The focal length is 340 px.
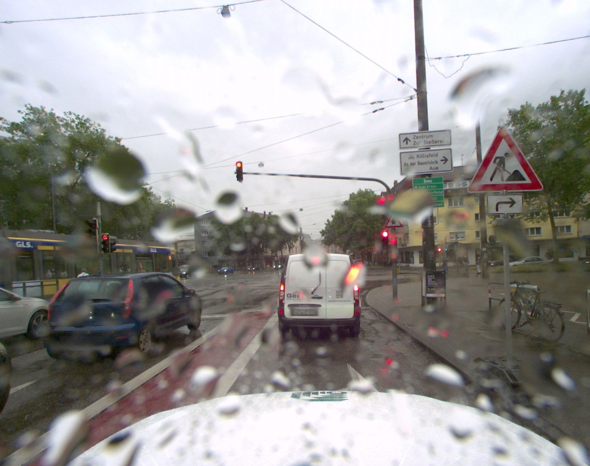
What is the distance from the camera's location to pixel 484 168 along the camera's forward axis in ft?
12.4

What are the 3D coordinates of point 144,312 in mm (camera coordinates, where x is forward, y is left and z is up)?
(5991, 2584, -1379)

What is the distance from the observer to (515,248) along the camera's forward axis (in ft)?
181

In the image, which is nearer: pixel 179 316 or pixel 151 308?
pixel 151 308

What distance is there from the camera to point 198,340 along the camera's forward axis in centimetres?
699

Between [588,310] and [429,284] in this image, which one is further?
[429,284]

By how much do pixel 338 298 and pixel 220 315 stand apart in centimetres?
498

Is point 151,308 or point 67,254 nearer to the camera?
point 151,308

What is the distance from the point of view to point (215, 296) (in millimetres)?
17048

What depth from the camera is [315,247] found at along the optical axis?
7.00 m

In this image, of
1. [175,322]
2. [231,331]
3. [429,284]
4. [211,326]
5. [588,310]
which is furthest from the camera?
[429,284]

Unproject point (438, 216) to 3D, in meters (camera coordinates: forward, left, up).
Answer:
(11.34, -4.86, 0.54)

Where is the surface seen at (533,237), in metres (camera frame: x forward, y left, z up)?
(50.24, -36.54, -0.70)

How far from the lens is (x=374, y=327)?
7.94 meters

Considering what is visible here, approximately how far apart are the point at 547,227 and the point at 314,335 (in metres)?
57.3

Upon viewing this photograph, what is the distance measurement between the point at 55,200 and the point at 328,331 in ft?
147

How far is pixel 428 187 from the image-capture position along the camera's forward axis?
449 inches

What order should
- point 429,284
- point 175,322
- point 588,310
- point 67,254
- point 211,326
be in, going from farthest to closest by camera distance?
point 67,254, point 429,284, point 211,326, point 175,322, point 588,310

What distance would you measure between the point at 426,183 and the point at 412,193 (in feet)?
2.04

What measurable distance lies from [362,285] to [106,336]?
4648 mm

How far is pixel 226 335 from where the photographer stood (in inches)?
282

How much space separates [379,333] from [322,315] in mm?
1183

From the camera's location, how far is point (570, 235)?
1918 inches
